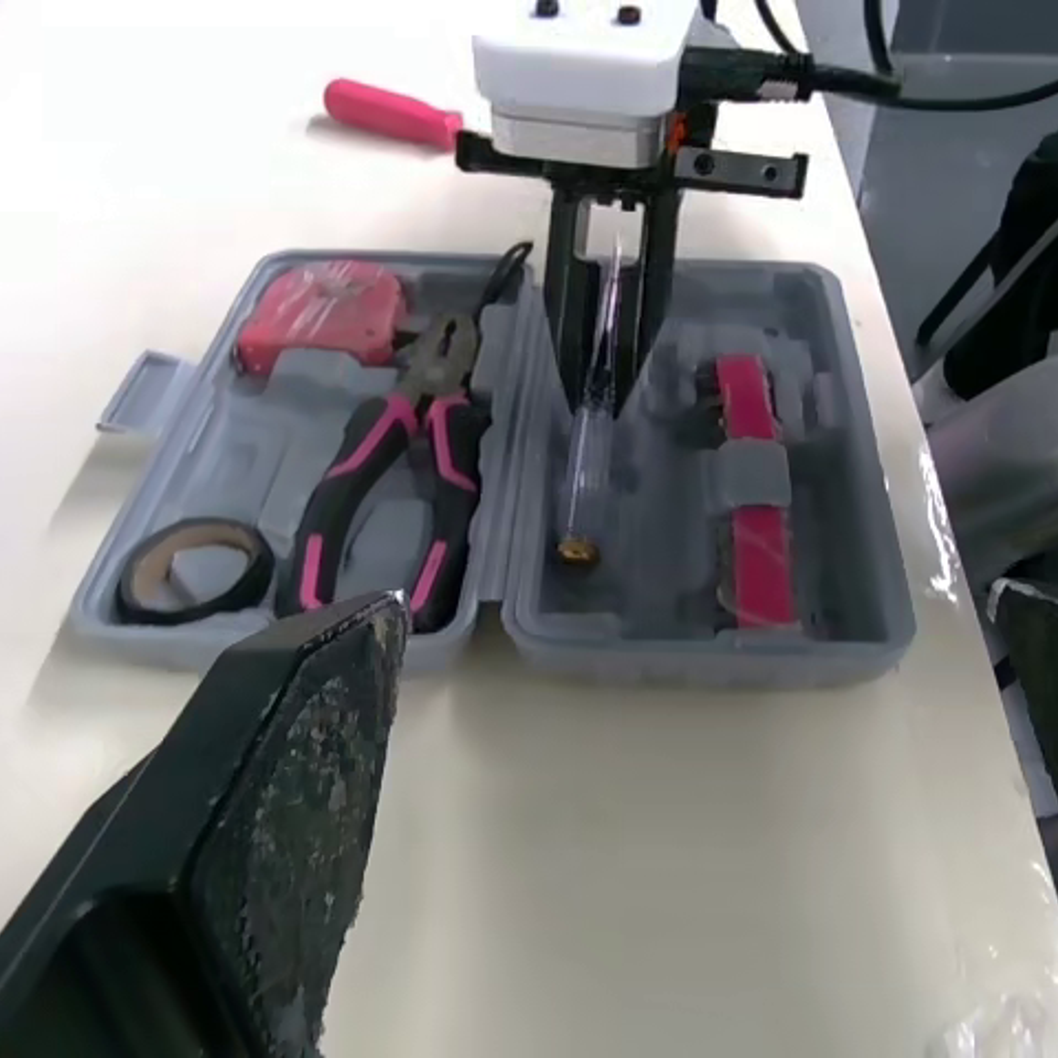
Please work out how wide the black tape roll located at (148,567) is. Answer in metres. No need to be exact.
0.05 metres
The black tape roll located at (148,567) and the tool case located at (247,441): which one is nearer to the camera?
the black tape roll
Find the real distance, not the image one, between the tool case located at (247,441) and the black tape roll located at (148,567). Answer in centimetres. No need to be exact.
6 centimetres
